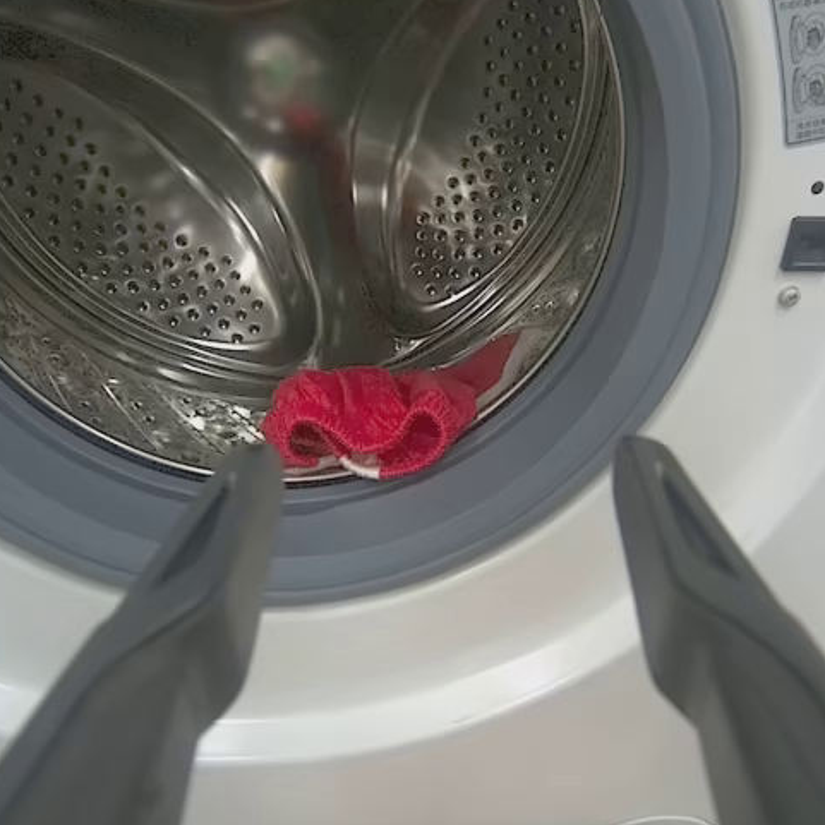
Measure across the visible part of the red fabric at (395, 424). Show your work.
True size: about 4.9 cm
Endpoints: (386, 370), (404, 474)
Size in the image = sqrt((404 - 386)^2 + (474 - 370)^2) = 106 px
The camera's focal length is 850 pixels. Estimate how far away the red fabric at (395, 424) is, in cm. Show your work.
Distance = focal length * true size / size in the image = 850 * 4.9 / 106 = 39.3 cm
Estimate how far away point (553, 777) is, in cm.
41.7
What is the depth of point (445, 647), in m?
0.390
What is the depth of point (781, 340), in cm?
34.3
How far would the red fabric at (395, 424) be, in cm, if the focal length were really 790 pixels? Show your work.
Distance = focal length * true size / size in the image = 790 * 4.9 / 106 = 36.5 cm
